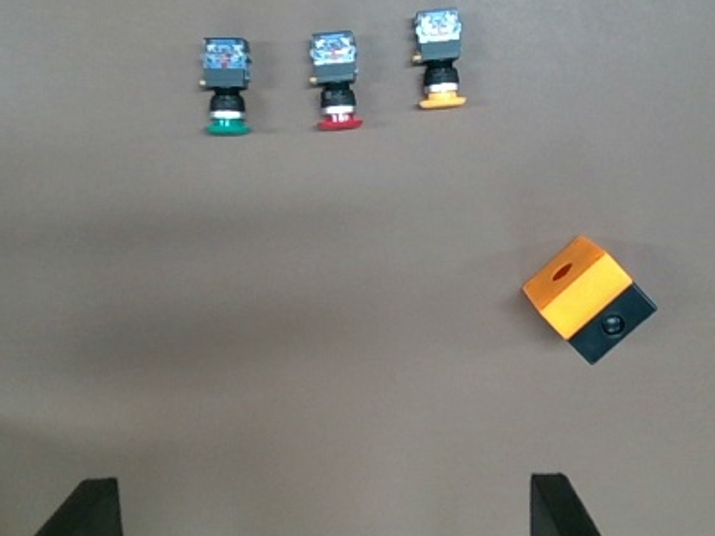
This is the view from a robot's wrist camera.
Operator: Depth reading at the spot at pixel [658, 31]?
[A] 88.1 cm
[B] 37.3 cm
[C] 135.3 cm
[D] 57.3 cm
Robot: [D]
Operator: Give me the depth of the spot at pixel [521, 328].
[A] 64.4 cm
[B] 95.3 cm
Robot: [A]
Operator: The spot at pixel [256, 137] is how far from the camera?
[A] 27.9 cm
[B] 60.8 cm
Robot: [B]
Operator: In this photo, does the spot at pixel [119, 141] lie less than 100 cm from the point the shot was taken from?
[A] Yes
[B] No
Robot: [A]
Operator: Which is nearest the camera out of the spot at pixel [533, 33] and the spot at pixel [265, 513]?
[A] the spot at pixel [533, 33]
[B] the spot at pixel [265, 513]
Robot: [A]
